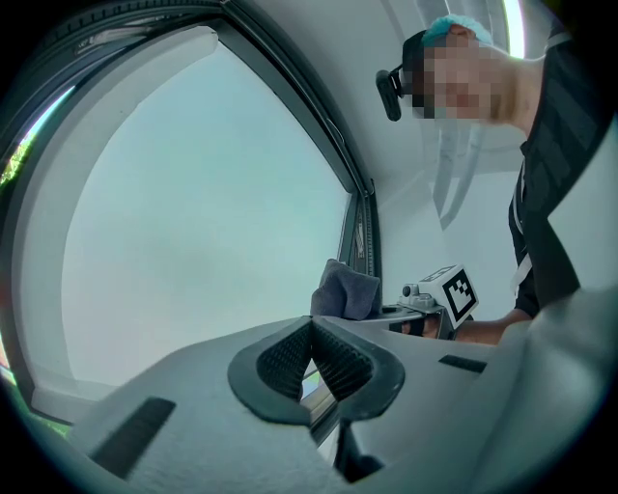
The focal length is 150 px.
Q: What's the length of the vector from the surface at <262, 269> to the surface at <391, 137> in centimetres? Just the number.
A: 63.1
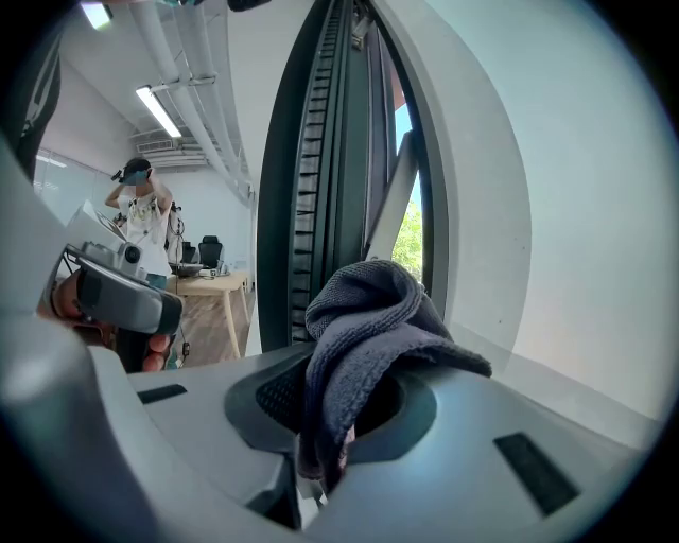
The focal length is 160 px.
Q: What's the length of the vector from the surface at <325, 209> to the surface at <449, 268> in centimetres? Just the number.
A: 16.4
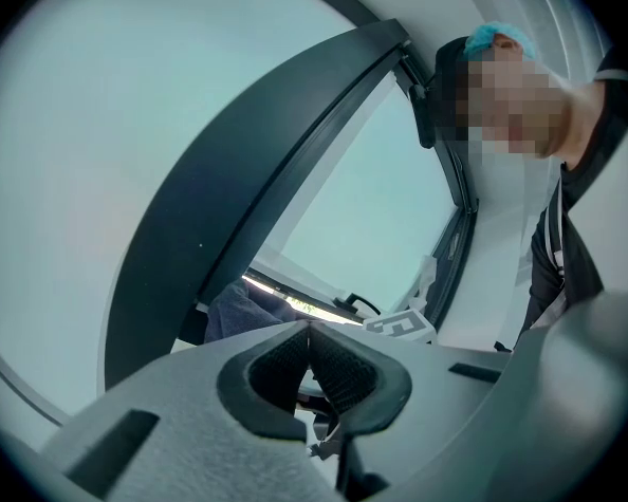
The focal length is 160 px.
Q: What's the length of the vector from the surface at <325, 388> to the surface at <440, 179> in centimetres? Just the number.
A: 85.3
